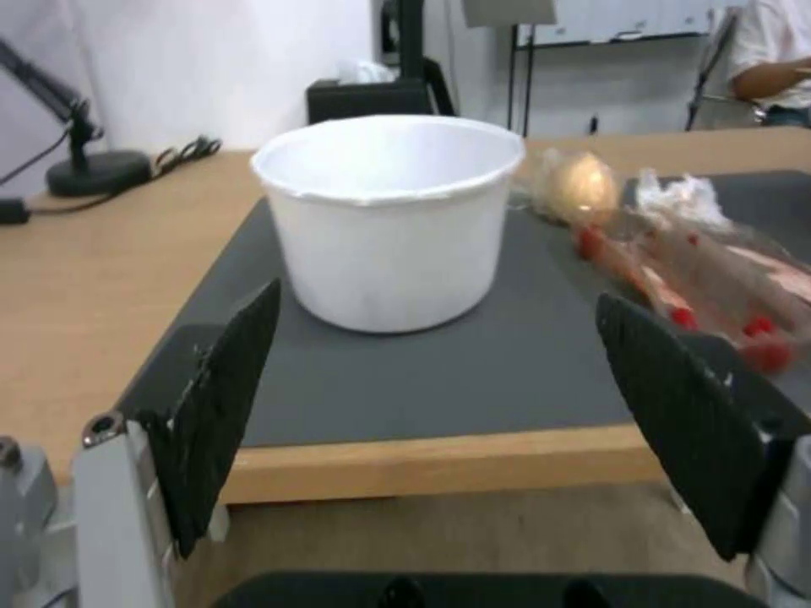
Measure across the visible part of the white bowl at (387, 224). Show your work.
Physical span: about 17.6 cm
Edges: (275, 224), (503, 224)
Span in the image = 503 - 275 = 228 px
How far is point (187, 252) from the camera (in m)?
0.46
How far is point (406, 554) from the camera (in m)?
1.06
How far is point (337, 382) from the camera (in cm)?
28.3
